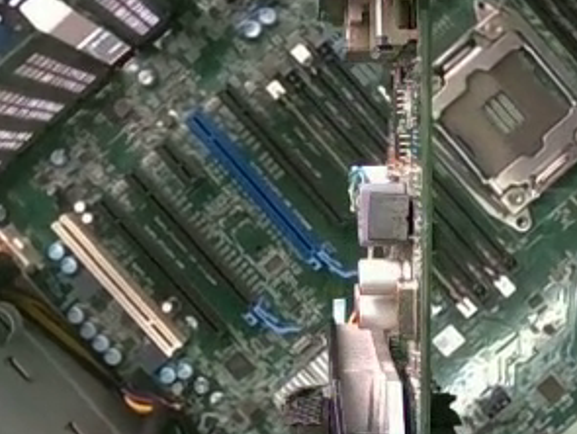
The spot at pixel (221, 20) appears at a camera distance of 0.380 meters.
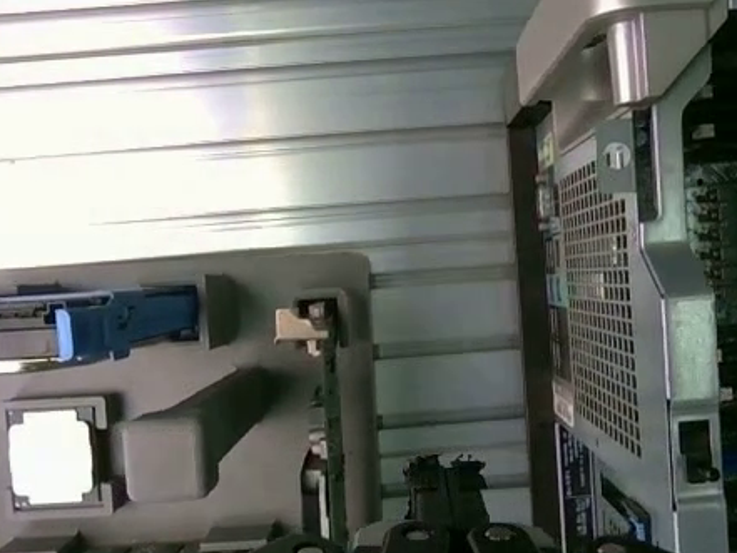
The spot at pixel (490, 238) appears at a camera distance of 0.363 meters.
